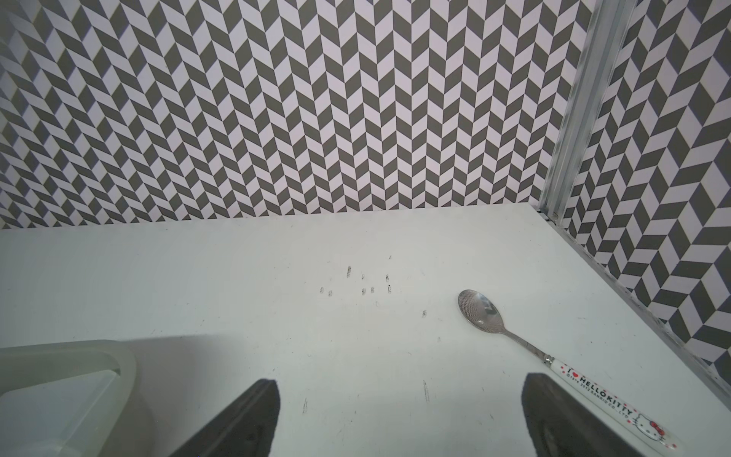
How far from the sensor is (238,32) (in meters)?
0.367

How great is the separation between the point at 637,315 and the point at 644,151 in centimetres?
20.0

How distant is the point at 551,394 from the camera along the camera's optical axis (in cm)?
7.5

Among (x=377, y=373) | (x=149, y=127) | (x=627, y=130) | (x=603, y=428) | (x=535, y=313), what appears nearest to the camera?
(x=603, y=428)

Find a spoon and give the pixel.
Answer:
[514, 340]

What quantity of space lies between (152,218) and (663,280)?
2.691ft

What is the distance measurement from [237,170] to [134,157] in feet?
0.574

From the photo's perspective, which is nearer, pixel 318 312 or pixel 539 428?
pixel 539 428

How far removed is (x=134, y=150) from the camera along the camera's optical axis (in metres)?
0.446

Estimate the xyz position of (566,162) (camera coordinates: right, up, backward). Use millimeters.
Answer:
(329, 115, -436)

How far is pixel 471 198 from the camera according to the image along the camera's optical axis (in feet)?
1.618

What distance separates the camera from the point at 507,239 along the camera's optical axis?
0.383m

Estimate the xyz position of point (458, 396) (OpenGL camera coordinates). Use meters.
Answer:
(0.068, -0.121, -0.204)

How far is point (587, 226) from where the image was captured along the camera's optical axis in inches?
16.69

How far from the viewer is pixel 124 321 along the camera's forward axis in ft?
0.908

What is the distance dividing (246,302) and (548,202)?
0.515 meters

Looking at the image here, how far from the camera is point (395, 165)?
1.531 feet

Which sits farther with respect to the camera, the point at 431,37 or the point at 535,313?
the point at 431,37
